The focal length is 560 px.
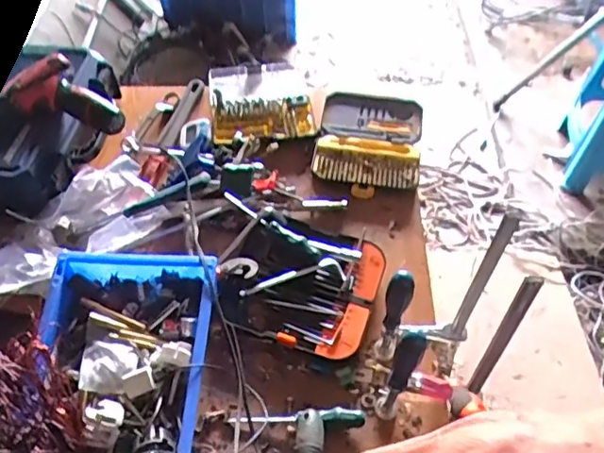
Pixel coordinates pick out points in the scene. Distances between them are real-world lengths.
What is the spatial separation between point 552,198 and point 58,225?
1733mm

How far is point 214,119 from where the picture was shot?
3.483ft

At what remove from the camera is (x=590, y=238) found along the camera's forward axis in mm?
1918

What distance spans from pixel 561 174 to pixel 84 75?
1.80m

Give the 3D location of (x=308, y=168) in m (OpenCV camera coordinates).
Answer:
(0.011, -0.105, 1.013)

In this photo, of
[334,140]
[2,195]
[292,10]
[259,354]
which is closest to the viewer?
[259,354]

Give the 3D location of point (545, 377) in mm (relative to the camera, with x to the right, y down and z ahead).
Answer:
(673, 417, 1551)

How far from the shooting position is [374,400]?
759mm

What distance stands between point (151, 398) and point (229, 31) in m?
1.97

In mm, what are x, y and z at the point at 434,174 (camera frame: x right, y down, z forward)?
(501, -198, 2116)

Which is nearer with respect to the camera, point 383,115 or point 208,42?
point 383,115

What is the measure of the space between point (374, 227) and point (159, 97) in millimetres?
513

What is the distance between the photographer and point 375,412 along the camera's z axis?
0.75 metres

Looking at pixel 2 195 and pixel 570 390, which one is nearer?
pixel 2 195

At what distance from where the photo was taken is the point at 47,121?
3.047 feet

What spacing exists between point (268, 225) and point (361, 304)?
0.640ft

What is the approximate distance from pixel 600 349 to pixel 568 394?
0.22 meters

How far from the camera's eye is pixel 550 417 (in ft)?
0.66

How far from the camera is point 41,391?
2.122 ft

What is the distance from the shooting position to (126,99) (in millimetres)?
1125

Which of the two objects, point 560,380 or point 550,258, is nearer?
point 560,380

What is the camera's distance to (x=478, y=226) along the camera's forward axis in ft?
6.51

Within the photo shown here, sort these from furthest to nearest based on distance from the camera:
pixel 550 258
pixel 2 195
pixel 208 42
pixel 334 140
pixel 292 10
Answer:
pixel 292 10, pixel 208 42, pixel 550 258, pixel 334 140, pixel 2 195
